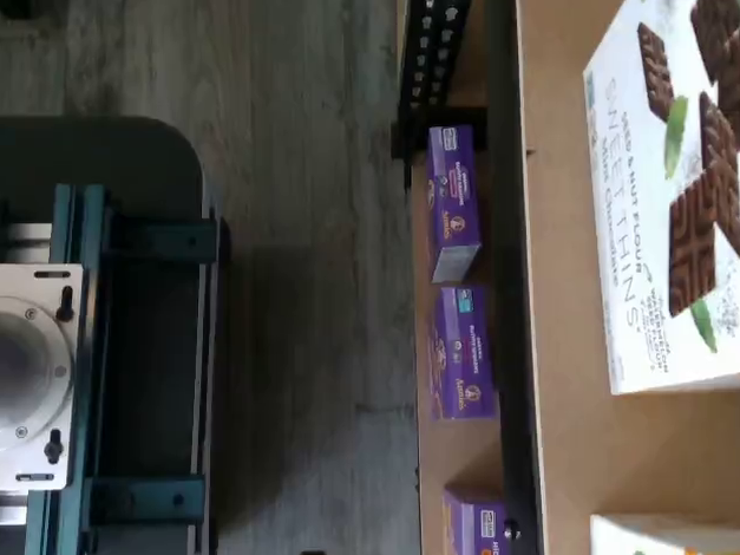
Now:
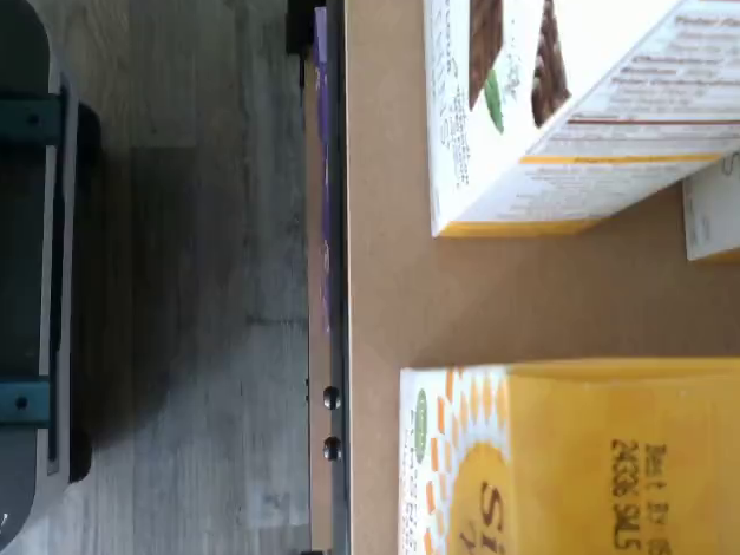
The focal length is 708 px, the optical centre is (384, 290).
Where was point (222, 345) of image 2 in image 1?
[334, 433]
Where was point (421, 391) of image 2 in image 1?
[639, 553]
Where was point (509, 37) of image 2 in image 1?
[723, 285]
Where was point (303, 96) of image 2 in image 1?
[409, 197]
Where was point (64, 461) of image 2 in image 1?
[205, 552]
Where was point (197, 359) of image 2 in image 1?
[311, 447]
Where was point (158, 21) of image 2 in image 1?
[277, 135]
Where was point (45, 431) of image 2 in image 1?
[193, 526]
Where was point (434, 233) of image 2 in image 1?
[615, 392]
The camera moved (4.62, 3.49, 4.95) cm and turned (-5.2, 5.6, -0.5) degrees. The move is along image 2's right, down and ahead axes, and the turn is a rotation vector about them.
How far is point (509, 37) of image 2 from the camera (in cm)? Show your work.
In image 1: (723, 285)
Lens distortion: small
Without the rotation = (723, 285) rotated by (5.2, -5.6, 0.5) degrees = (643, 225)
Disparity in y = 225 - 37 = 188 px
Pixels from centre = 225 - 290 = -65 px
Depth = (focal length * move down - pixels from centre * move ahead) / disparity = (708 * 3.49 - (-65) * 4.95) / 188 = (2470.92 - (-321.75)) / 188 = 2792.67 / 188 = 14.9 cm
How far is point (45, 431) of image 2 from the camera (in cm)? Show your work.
In image 1: (193, 526)
Lens distortion: small
Without the rotation = (193, 526) rotated by (5.2, -5.6, 0.5) degrees = (121, 461)
Disparity in x = 121 - 45 = 76 px
Pixels from centre = 121 - 384 = -263 px
Depth = (focal length * move right - pixels from centre * move ahead) / disparity = (708 * 4.62 - (-263) * 4.95) / 76 = (3270.96 - (-1301.85)) / 76 = 4572.81 / 76 = 60.2 cm
